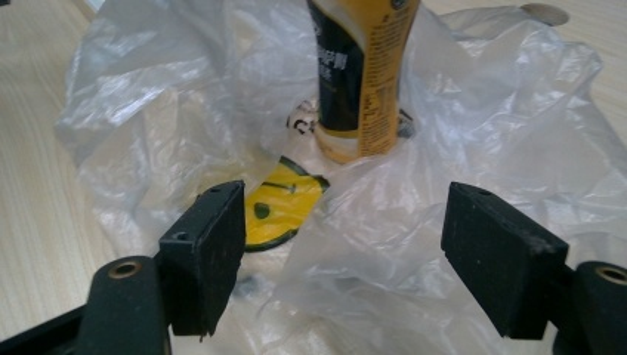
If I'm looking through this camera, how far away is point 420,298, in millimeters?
160 millimeters.
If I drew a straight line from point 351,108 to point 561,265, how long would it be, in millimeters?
146 millimeters.
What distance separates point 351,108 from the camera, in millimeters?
195 millimeters.
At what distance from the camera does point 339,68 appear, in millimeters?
177 millimeters.
